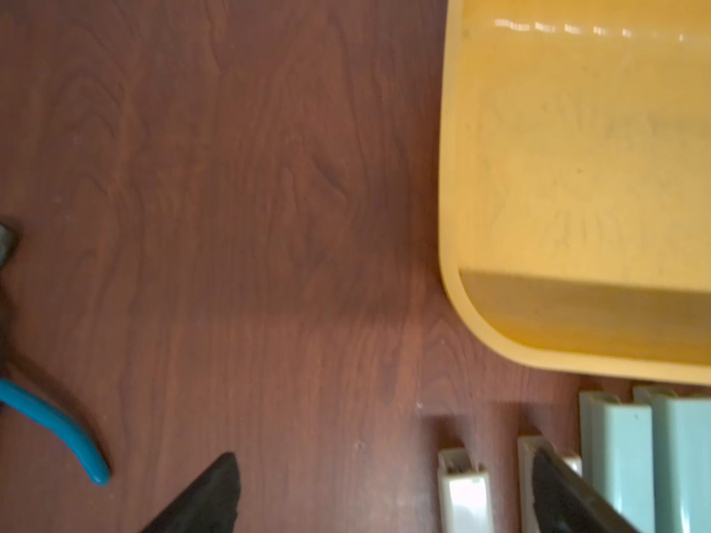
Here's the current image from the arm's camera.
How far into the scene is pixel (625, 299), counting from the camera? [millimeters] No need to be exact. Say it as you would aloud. Two hundred nine millimetres
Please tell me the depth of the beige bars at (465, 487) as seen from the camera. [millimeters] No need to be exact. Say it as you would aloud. One hundred seventy-two millimetres
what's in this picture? a wooden surface seen from above with a yellow bin at the upper right, some beige and pale green blocks below it, part of a tool with a blue handle at the left, and dark gripper fingers at the bottom edge.
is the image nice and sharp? not really, it looks a bit soft and grainy.
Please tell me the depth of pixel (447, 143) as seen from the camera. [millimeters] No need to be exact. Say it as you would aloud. One hundred sixty-two millimetres
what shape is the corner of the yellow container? it's rounded.
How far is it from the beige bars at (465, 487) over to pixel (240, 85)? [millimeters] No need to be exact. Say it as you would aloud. Two hundred eighty-five millimetres
